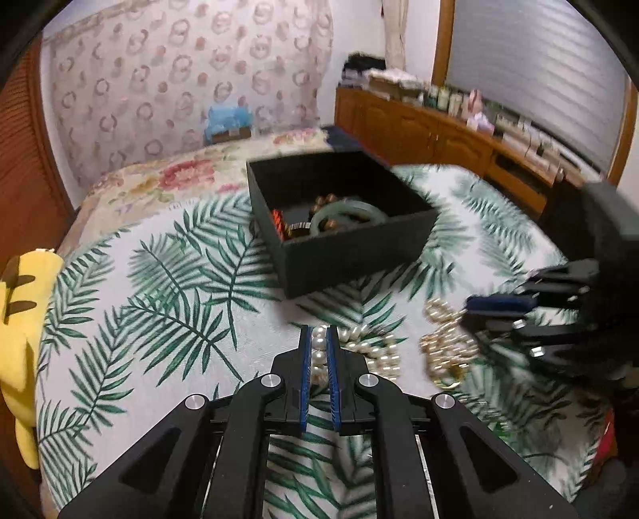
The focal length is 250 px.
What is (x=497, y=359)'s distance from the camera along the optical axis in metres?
0.149

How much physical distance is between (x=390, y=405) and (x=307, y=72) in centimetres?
224.7

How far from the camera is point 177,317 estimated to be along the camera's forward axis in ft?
0.530

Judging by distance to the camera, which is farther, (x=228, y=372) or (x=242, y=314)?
(x=242, y=314)

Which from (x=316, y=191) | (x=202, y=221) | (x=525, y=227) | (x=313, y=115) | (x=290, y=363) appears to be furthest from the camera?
(x=313, y=115)

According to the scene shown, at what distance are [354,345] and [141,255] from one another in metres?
0.216

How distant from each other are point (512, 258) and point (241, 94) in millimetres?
2059

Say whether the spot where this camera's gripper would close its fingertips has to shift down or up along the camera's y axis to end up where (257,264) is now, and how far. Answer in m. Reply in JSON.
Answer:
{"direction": "up", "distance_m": 0.041}

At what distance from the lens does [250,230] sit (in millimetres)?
229

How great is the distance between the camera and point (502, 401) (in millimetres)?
125

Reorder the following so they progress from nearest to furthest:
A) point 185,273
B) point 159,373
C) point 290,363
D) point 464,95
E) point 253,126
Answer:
point 290,363
point 159,373
point 185,273
point 464,95
point 253,126

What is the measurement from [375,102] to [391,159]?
480 millimetres

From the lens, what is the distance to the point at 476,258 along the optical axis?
22.3cm

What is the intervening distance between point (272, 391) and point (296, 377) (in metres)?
0.013

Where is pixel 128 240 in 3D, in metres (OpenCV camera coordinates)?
(-0.213, -0.034, 0.212)

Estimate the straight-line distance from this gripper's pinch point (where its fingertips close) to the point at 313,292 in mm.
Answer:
57

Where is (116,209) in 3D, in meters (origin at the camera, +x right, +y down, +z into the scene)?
(-0.798, -0.245, 0.696)

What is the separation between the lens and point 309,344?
0.343 feet

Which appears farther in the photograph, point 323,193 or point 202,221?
point 323,193

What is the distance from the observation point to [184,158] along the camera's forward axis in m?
1.019

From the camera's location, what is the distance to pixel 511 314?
5.36 inches

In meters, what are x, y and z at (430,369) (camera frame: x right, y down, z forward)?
(0.076, 0.067, 0.146)

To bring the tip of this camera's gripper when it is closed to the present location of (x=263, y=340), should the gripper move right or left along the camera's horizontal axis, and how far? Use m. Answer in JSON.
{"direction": "left", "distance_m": 0.037}

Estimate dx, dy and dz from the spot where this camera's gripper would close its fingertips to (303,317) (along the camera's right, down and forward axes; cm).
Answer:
(-1.1, -0.3, 4.0)

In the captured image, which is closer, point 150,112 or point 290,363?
point 290,363

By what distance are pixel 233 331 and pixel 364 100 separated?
2.029 metres

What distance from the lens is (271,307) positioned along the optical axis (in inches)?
6.86
